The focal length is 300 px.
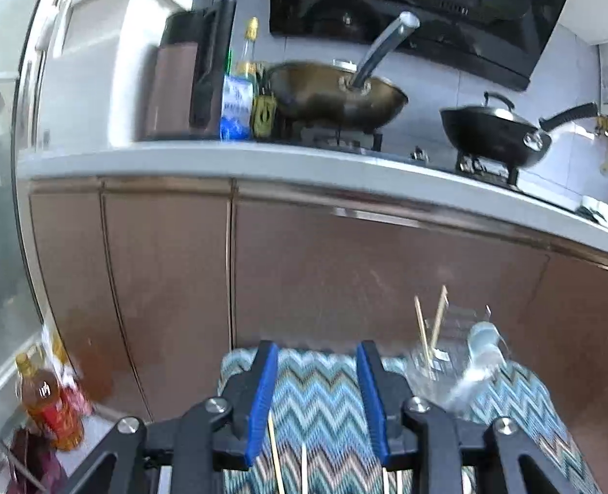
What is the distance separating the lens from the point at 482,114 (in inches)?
21.27

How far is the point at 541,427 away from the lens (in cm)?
31.5

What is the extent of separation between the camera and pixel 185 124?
443 millimetres

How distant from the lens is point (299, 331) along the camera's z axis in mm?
509

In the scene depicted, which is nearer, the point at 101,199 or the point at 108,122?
the point at 108,122

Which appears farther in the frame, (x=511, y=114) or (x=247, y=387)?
(x=511, y=114)

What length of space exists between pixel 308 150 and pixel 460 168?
1.617 feet

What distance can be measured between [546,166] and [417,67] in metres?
0.649

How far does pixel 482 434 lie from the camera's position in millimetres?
60

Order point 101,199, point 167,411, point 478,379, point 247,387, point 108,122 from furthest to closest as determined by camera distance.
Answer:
point 167,411 > point 101,199 > point 108,122 > point 478,379 > point 247,387

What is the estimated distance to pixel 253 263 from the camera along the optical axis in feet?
1.536

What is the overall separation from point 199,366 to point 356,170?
0.485 meters

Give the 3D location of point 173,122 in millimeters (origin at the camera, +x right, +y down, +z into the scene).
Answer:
(-222, -213, 442)

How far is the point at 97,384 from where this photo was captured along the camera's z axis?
63.6 centimetres

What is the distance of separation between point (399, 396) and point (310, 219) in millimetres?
369

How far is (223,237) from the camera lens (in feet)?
1.495

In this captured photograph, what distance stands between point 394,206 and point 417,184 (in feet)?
0.158

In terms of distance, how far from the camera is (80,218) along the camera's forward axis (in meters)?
0.462

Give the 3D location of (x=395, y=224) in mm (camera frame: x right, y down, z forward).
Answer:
(135, -34, 428)

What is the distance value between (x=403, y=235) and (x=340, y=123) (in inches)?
12.75

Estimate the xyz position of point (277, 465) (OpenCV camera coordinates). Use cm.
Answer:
(-3.5, 26.5, 29.3)

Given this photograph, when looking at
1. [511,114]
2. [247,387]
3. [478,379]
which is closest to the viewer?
[247,387]

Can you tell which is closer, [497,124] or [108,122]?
[108,122]
